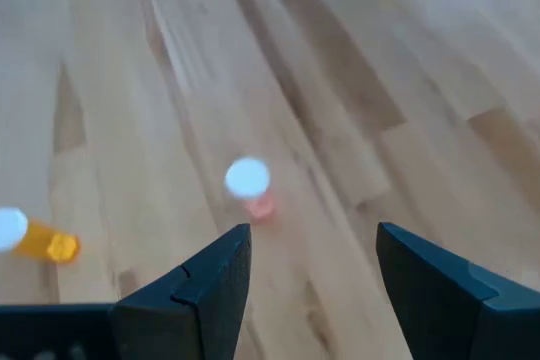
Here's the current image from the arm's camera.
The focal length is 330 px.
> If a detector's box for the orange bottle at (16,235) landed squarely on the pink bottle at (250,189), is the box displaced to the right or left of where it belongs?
right
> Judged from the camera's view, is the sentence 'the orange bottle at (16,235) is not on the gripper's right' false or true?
true
